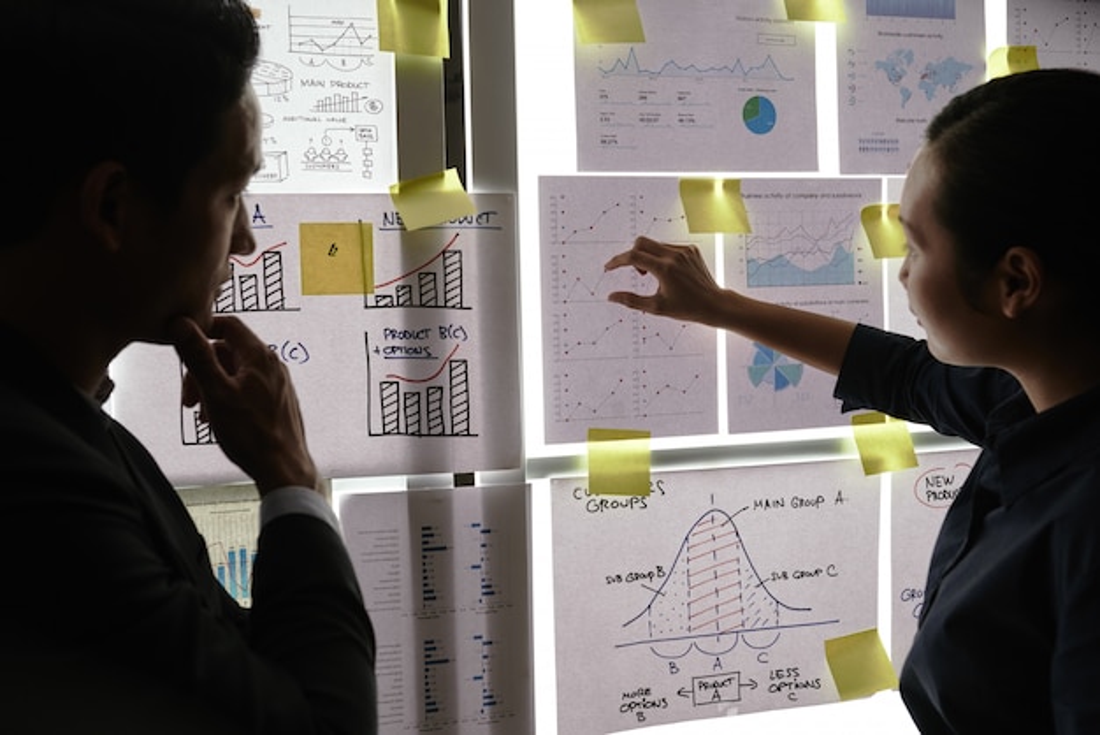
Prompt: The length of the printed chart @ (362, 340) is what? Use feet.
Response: 1.3 ft

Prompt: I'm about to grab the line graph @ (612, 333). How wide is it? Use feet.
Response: 0.6 ft

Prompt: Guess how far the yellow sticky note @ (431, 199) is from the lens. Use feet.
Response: 4.8 ft

